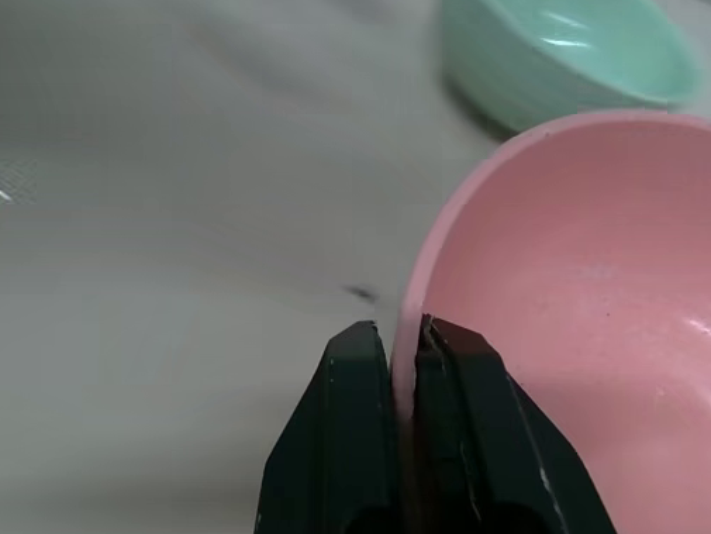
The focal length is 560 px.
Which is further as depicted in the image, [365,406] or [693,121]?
[693,121]

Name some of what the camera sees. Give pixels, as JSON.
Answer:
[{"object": "green bowl", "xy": [556, 33]}]

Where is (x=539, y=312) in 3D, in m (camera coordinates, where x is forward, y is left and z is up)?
(0.137, -0.045, -0.011)

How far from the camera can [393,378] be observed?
0.081 metres

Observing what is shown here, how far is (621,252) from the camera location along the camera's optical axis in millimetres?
144

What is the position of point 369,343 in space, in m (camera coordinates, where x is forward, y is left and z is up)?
(0.079, -0.002, -0.011)

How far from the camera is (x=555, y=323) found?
138mm

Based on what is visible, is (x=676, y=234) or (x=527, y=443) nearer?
(x=527, y=443)

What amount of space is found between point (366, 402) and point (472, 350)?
1.8cm

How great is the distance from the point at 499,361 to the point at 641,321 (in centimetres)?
9.1

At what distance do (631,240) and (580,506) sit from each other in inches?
3.93

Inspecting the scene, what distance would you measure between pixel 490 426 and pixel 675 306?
0.110m

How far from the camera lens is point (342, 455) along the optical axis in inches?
2.43

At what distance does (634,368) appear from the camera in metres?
0.143

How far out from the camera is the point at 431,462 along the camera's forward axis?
0.067m

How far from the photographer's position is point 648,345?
5.76 inches

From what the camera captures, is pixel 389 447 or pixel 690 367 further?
pixel 690 367

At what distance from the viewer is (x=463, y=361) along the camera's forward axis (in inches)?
2.95
